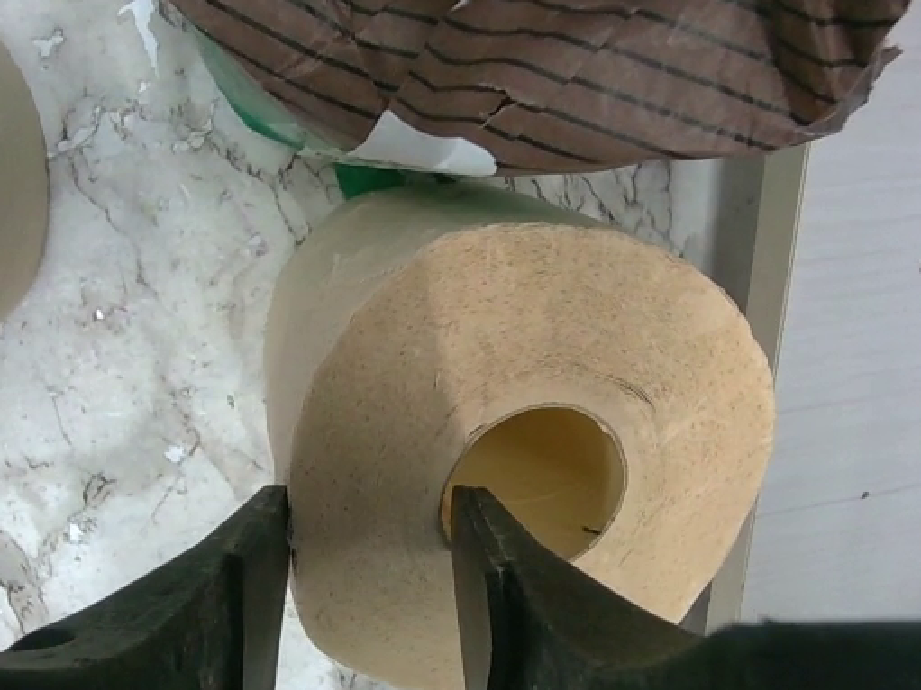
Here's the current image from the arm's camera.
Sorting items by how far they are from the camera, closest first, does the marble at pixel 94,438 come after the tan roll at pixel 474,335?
Yes
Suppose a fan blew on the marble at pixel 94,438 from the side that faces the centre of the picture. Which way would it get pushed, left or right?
Left
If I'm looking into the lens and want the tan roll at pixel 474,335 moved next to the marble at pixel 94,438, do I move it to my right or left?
Right
